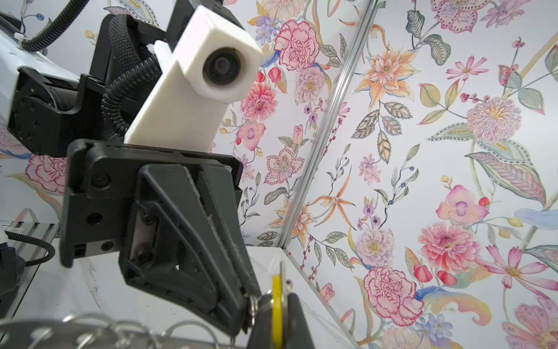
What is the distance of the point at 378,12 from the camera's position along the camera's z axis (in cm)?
84.3

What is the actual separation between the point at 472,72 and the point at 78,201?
0.777 metres

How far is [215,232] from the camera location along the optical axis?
0.361ft

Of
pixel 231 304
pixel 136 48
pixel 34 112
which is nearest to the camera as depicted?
pixel 231 304

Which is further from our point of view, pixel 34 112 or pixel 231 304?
pixel 34 112

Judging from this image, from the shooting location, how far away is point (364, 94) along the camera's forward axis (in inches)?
32.86

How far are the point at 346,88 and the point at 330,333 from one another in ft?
2.509

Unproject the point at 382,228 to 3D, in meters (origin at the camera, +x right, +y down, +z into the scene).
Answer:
(0.304, 0.147, 0.700)

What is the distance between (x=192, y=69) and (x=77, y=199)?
7.9 centimetres

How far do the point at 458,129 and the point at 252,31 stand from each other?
0.615m

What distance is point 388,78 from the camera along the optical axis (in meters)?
0.768

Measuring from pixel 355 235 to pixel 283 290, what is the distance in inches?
28.93

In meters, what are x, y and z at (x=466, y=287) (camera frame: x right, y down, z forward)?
(0.410, 0.232, 0.524)

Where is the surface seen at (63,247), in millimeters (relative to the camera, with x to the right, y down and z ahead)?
(-108, 34, 119)

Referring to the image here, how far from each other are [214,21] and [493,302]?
0.673m

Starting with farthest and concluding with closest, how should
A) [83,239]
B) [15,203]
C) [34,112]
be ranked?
[15,203], [34,112], [83,239]

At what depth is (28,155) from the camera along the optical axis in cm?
56.8

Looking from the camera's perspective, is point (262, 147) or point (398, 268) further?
point (262, 147)

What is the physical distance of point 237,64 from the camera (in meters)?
0.119

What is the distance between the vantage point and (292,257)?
3.231ft

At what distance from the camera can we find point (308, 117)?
0.901m

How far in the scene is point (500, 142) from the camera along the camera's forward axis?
51.5 cm

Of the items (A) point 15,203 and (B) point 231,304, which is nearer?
(B) point 231,304
